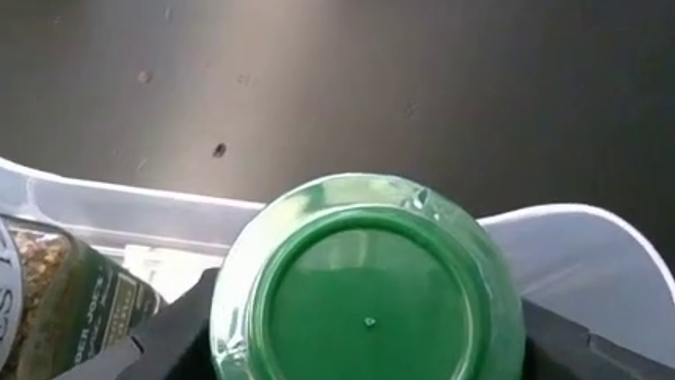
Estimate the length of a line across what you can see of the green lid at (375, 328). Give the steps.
Real span ≈ 4.4 cm
Endpoints: (212, 328), (523, 328)
Span in pixels = 523 - 212 = 311 px
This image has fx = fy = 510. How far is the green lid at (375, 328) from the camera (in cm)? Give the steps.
Distance = focal length × real span / span in pixels = 510 × 4.4 / 311 = 7.2 cm
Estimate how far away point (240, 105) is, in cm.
20.2
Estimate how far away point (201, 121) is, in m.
0.20
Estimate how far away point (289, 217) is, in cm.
7.8
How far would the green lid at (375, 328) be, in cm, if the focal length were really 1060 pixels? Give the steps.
Distance = focal length × real span / span in pixels = 1060 × 4.4 / 311 = 15.0 cm
